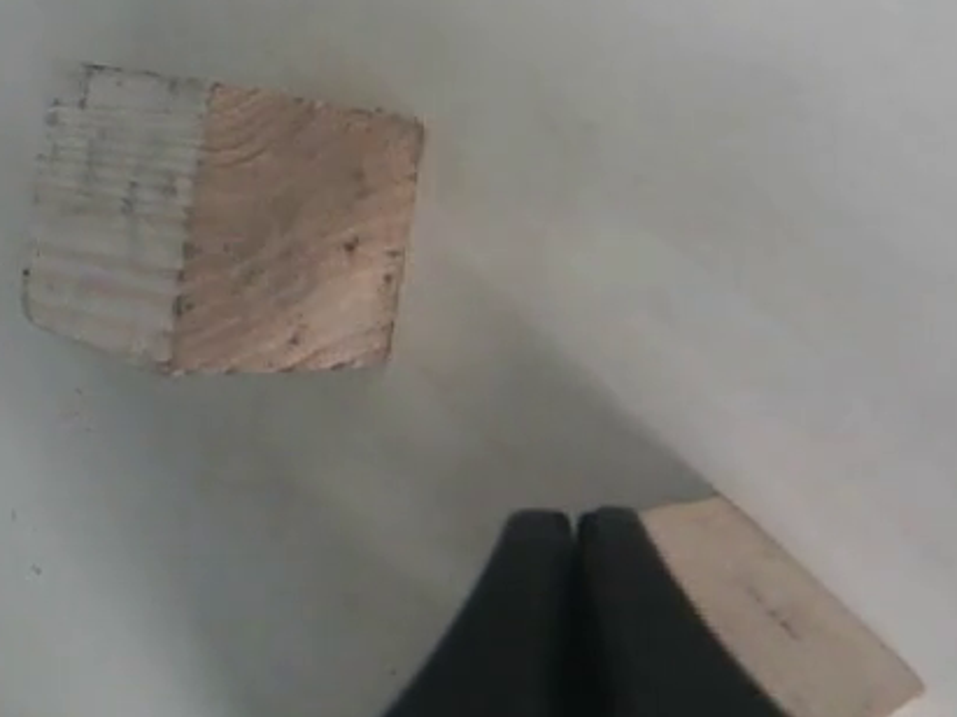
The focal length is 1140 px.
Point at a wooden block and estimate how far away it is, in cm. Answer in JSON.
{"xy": [220, 226], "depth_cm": 19.4}
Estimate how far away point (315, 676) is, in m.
0.241
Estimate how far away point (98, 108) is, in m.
0.208
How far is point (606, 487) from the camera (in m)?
0.195
